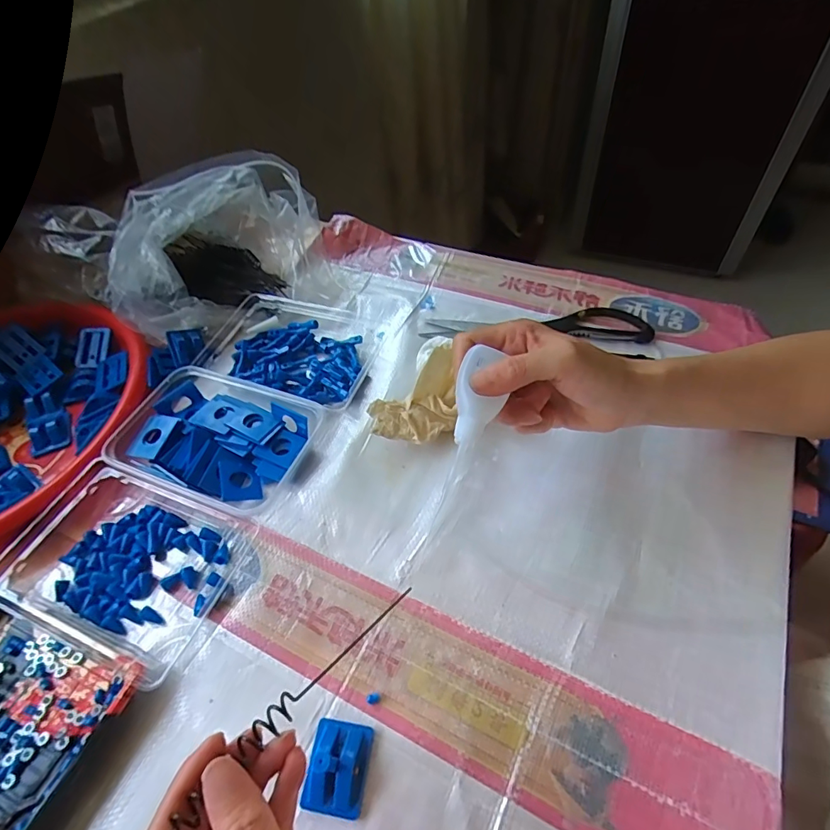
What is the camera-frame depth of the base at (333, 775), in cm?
27.4
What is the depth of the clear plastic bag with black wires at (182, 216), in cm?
52.2
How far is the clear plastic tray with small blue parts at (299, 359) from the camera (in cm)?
48.4
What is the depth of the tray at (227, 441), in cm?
41.3
